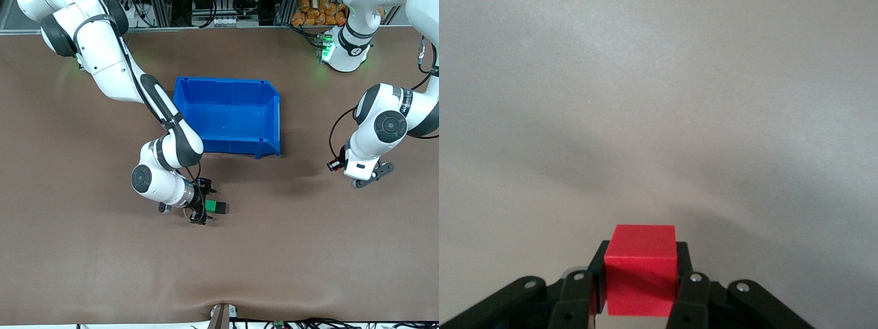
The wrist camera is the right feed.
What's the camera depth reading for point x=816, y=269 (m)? Around 0.253 meters
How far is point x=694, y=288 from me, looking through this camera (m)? Around 0.109 meters
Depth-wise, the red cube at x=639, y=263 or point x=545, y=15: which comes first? The red cube at x=639, y=263
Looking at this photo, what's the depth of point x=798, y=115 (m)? Around 0.223 meters
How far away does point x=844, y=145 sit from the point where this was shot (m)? Around 0.224 meters
